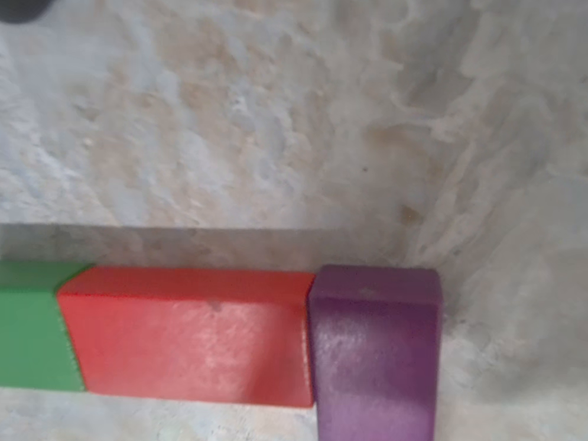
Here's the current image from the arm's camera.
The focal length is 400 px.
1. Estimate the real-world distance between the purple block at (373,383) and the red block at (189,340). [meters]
about 0.046 meters
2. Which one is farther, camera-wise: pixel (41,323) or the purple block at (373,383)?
pixel (41,323)
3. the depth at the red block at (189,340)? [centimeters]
about 10.1 centimeters
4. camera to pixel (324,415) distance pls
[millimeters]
about 97 millimeters
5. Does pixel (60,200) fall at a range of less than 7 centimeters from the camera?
no
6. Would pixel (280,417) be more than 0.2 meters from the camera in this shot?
no
